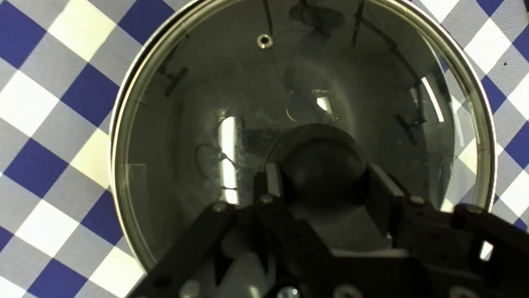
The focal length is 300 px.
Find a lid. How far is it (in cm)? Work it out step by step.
Pixel: (252, 68)
Edges: (112, 146), (477, 79)
Apparent size = √((477 - 112)² + (146 - 79)²) = 371 px
True size ≈ 24.1 cm
Depth = focal length × true size / apparent size = 300 × 24.1 / 371 = 19.5 cm
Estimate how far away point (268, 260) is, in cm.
11.4
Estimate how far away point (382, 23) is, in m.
0.199
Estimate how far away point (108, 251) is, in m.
0.310
